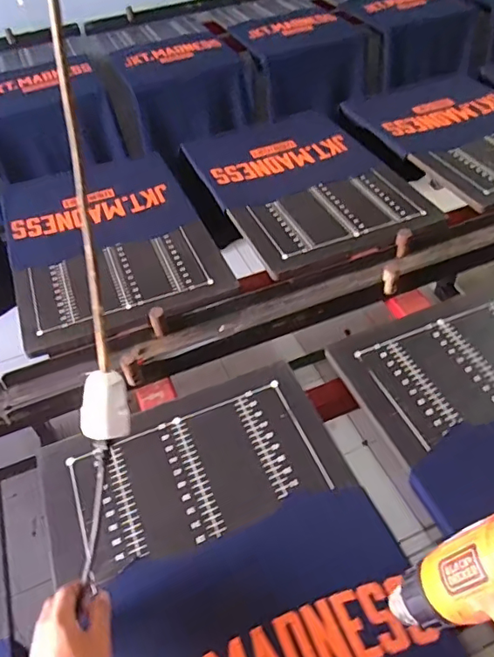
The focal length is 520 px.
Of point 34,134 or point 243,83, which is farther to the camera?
point 243,83

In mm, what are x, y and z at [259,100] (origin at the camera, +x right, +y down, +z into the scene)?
(48, -868, 1972)

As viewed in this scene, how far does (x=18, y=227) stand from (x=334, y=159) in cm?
79.4

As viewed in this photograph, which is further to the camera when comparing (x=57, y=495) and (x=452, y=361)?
(x=452, y=361)

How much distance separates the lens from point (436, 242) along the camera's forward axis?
1060mm

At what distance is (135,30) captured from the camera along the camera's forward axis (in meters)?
2.316

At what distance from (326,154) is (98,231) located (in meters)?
0.622

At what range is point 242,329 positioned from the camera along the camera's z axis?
3.038ft

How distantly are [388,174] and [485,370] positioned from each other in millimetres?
630

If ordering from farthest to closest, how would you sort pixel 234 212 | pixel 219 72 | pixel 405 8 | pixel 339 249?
pixel 405 8 → pixel 219 72 → pixel 234 212 → pixel 339 249

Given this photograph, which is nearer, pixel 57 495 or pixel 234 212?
pixel 57 495

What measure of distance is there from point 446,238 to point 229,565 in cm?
77.3

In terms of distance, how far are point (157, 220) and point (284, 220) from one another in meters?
0.296

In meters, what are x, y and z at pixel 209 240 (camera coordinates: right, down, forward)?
(-0.082, -0.189, 1.120)

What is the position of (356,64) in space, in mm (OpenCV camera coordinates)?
(415, -1004, 1967)

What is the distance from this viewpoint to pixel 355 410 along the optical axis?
2.661 ft

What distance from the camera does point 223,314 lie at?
923mm

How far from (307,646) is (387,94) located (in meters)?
1.935

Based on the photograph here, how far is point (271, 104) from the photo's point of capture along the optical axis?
6.467 feet

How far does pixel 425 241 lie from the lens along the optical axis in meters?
1.050

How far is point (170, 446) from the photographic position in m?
0.757

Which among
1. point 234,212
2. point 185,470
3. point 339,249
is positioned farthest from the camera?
point 234,212

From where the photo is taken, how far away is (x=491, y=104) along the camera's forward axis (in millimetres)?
1470
